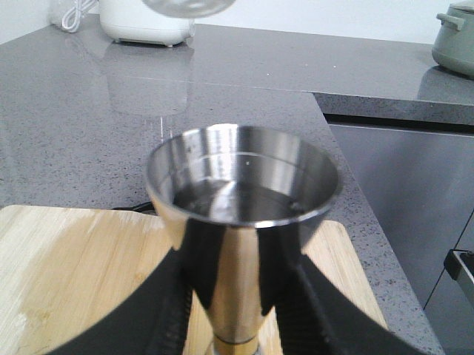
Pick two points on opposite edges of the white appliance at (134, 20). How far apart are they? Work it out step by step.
Physical span ≈ 21.0 cm
Edges: (100, 18), (194, 26)
Span in pixels = √((194 - 100)² + (26 - 18)²) = 94 px
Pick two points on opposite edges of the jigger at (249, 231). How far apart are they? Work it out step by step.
Physical span ≈ 4.0 cm
Edges: (179, 257), (334, 200)
Span in pixels = √((334 - 179)² + (257 - 200)²) = 165 px
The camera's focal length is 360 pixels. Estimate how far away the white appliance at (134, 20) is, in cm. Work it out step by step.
Depth = focal length · physical span / span in pixels = 360 · 21.0 / 94 = 80.4 cm
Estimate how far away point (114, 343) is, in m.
0.063
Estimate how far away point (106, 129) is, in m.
0.467
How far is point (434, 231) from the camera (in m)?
0.834
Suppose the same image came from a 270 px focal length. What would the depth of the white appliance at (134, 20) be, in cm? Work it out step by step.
Depth = focal length · physical span / span in pixels = 270 · 21.0 / 94 = 60.3 cm
